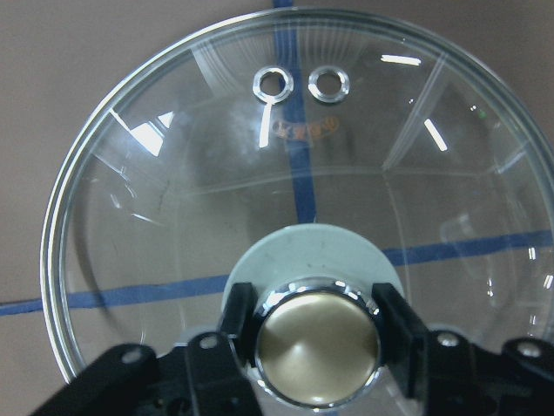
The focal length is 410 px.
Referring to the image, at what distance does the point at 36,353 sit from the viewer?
0.764 ft

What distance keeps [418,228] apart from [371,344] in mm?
106

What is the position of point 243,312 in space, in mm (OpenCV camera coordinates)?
(-10, 33, 128)

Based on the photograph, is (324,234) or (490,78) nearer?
(324,234)

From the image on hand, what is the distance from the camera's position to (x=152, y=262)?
0.21m

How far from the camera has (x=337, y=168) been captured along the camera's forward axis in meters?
0.20

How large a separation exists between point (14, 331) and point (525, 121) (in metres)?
0.29

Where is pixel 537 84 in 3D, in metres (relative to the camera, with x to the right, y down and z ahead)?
(0.124, -0.059, 0.191)

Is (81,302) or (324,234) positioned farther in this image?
(81,302)

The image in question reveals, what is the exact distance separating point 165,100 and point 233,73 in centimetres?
3.3

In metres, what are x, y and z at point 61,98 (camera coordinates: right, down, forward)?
(-0.101, -0.051, 0.191)

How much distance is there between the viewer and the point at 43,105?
0.631 feet

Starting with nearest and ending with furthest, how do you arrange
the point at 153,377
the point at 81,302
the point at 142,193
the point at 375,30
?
the point at 153,377 → the point at 375,30 → the point at 142,193 → the point at 81,302

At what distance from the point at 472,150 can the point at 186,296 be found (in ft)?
0.54

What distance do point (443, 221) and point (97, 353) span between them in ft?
0.67

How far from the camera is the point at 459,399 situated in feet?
0.26

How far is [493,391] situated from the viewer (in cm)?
9.7

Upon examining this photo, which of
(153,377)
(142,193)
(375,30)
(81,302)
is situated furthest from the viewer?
(81,302)

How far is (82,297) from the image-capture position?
220mm

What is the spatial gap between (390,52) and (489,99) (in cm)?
5.2

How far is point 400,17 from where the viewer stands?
0.18 metres

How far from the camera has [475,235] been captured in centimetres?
21.0

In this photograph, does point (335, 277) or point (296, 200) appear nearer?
point (335, 277)
